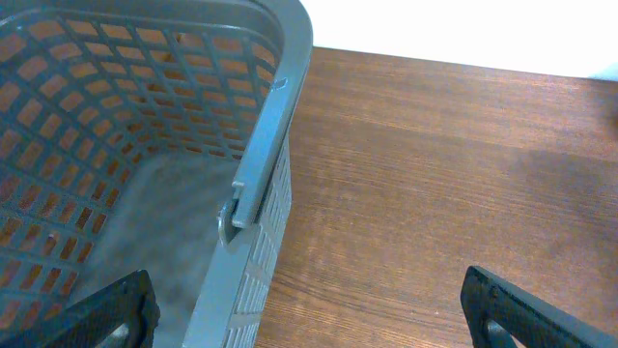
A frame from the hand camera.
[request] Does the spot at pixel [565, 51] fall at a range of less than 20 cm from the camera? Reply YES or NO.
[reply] NO
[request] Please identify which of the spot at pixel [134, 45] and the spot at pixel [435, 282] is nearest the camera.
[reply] spot at pixel [134, 45]
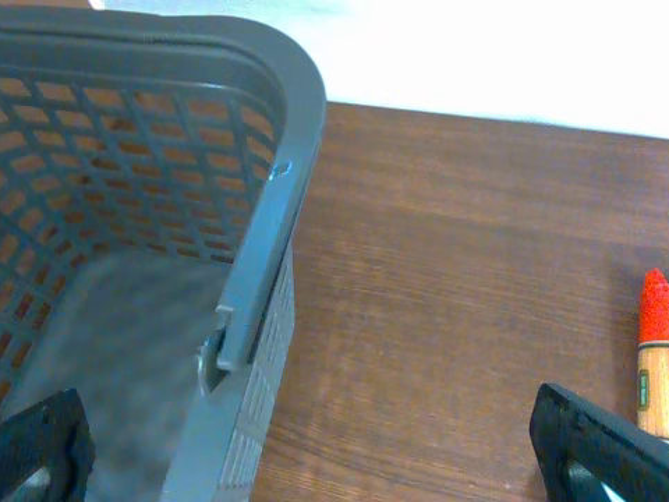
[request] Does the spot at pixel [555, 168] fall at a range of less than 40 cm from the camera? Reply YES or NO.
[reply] NO
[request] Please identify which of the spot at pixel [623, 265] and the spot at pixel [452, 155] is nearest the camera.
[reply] spot at pixel [623, 265]
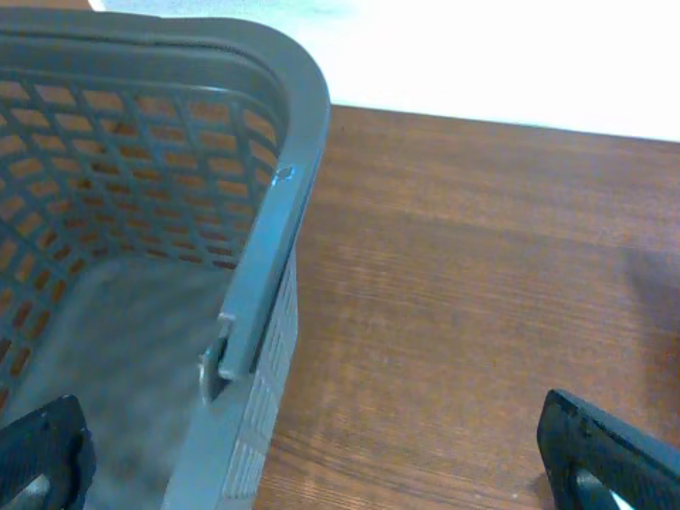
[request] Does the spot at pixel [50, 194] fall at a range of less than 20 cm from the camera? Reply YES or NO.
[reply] NO
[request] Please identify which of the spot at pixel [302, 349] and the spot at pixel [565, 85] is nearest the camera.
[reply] spot at pixel [302, 349]
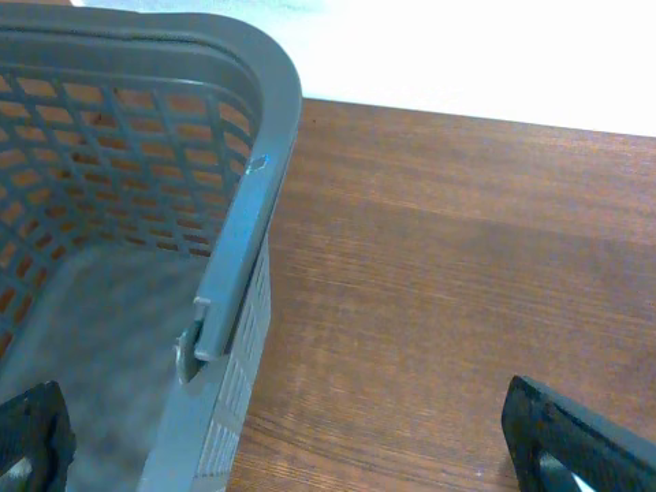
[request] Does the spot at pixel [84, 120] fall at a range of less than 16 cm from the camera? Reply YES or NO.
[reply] NO
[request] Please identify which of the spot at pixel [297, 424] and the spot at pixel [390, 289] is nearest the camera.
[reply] spot at pixel [297, 424]
